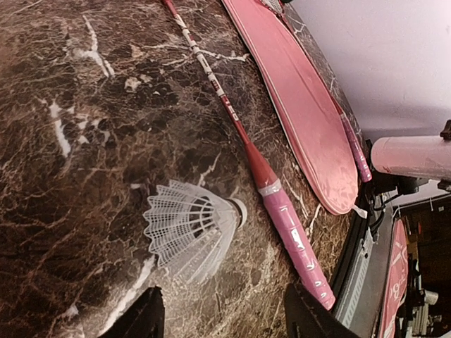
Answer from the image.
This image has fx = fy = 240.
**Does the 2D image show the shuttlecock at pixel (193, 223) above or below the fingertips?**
above

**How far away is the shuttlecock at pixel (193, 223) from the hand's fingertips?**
around 94 millimetres

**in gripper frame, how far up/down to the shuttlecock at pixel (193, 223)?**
25 millimetres down

